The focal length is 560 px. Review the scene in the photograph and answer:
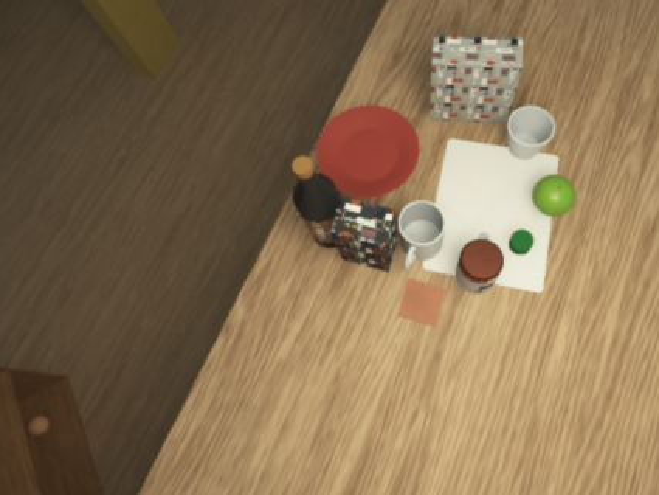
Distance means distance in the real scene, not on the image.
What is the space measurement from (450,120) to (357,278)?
0.383 metres

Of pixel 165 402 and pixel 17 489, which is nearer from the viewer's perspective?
pixel 17 489

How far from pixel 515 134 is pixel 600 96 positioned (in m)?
0.201

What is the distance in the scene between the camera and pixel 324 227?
97.7cm

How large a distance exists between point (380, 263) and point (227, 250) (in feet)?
3.425

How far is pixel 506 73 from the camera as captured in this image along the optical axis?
95.5 centimetres

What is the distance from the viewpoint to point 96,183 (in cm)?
211.0

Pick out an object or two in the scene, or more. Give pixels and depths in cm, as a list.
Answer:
- plate (368,151): 114.0 cm
- can (479,266): 93.0 cm
- cup (529,131): 108.8 cm
- bottle (315,200): 89.4 cm

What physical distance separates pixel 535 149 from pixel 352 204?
0.379 meters

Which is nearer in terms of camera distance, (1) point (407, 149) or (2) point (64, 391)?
(1) point (407, 149)

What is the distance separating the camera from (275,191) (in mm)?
1998

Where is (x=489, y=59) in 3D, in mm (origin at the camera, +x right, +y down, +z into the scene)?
(279, -327, 942)

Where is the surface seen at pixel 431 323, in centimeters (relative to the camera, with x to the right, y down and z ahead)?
(18.6, 13.7, 102.2)

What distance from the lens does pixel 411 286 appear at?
3.434 ft

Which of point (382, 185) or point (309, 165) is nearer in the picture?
point (309, 165)

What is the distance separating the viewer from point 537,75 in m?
1.140

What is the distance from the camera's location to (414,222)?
107.9cm

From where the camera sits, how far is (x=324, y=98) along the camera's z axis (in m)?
2.080
